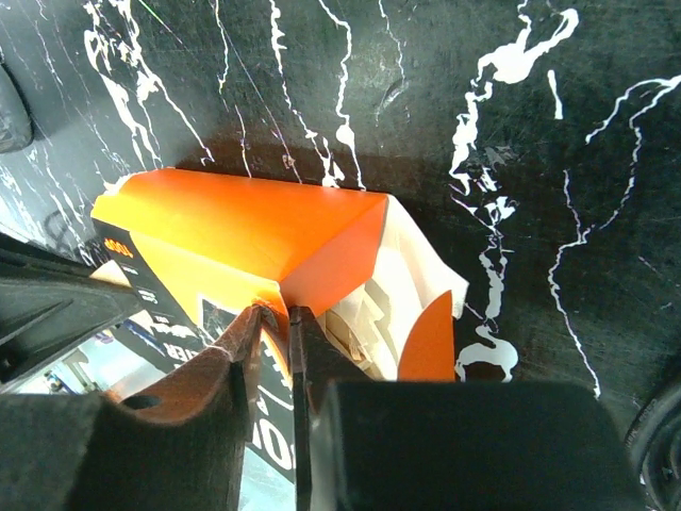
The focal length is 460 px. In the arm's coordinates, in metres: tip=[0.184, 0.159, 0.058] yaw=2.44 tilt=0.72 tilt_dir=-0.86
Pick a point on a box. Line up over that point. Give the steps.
Box: pixel (223, 242)
Where the gripper would land: (274, 314)
Offset right in the image ≈ -0.026 m
Offset up in the image ≈ 0.014 m
Image right, in the arm's axes = (cos(yaw), sin(yaw)) = (cos(2.44), sin(2.44)) = (-0.764, 0.645)
Image up, in the arm's axes = (-sin(yaw), cos(yaw)) = (-0.645, -0.764)
Move = offset right * image right + offset up * image up = -0.026 * (-0.764, 0.645) + 0.014 * (-0.645, -0.764) = (0.011, -0.027) m
Target = tip + move = (0.184, 0.159) + (0.011, -0.027) = (0.195, 0.132) m
Distance to move = sqrt(0.011^2 + (-0.027)^2) = 0.029 m
Already lined up (within 0.02 m)? 0.029 >= 0.02, so no
